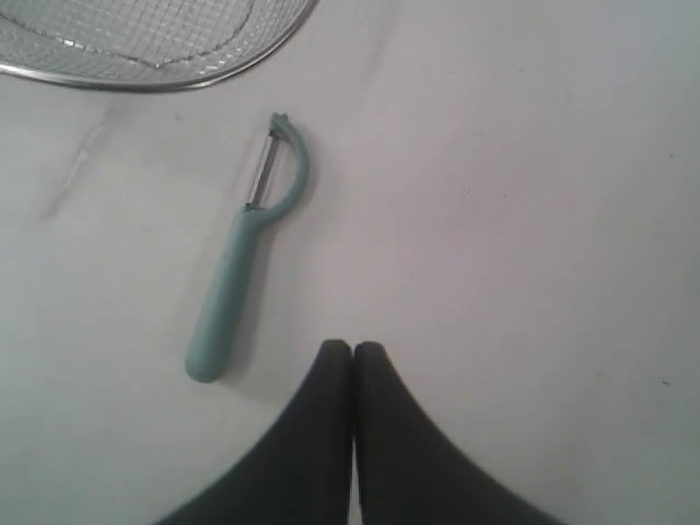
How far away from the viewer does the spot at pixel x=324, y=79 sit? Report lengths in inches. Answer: ~13.6 in
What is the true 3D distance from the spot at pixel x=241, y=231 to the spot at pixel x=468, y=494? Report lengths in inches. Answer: ~10.3 in
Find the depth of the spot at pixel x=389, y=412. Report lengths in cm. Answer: ~8.6 cm
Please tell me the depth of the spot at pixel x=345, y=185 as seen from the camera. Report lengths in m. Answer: ~0.335 m
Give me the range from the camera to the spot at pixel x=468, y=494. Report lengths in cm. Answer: ~6.5 cm
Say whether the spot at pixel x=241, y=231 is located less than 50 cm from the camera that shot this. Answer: yes
